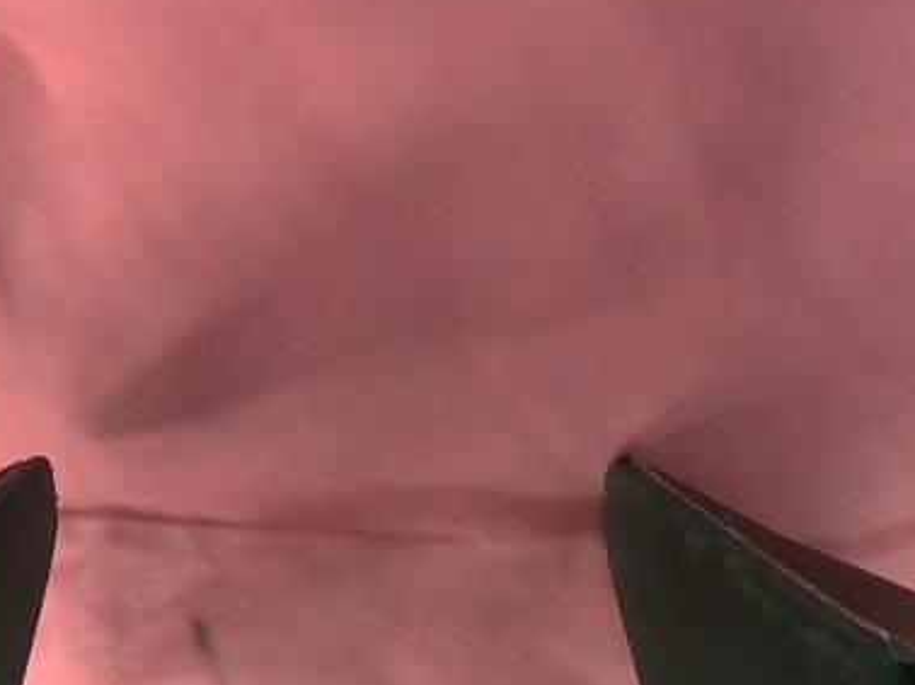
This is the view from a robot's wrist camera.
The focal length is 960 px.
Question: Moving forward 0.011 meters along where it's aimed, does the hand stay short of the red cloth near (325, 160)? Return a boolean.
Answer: True

